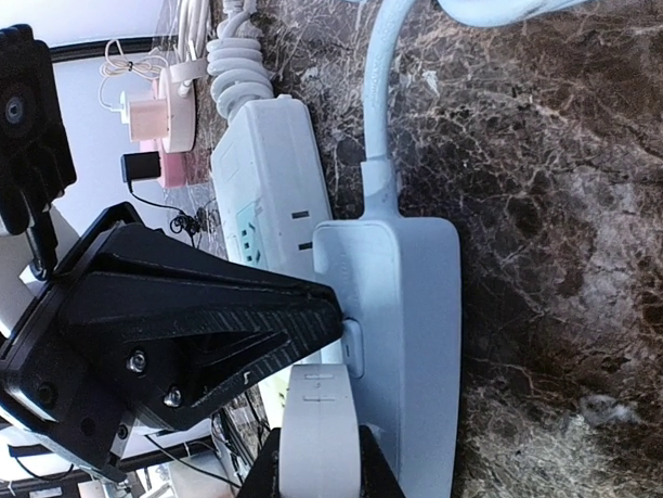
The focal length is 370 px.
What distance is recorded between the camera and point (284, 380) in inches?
6.63

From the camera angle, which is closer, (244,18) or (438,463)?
(438,463)

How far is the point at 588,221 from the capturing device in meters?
0.069

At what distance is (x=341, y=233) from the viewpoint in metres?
0.109

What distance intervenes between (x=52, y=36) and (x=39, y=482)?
107.8cm

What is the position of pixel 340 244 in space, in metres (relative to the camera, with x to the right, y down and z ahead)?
(0.003, -0.001, 0.109)

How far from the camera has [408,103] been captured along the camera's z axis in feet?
0.363

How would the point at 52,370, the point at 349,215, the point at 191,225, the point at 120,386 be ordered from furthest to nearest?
the point at 191,225, the point at 349,215, the point at 120,386, the point at 52,370

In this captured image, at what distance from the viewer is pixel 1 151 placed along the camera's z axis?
65 millimetres

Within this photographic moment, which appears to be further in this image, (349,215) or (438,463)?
(349,215)

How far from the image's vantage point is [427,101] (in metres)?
0.104

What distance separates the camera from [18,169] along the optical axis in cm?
7.2

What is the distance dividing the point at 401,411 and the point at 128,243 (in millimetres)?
98

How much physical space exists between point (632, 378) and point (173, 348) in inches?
5.35

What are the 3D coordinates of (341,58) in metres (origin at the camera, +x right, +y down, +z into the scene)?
(0.005, -0.075, 0.134)

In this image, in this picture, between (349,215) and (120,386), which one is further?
(349,215)

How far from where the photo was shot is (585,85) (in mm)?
63

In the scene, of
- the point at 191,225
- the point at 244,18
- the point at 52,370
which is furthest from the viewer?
the point at 191,225

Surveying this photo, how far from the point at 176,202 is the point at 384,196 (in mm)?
545

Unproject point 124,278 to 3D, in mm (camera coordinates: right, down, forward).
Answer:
(-61, 9, 98)

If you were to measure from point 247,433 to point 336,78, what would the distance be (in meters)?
0.447

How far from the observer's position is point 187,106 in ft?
1.129

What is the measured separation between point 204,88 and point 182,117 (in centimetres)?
4.7
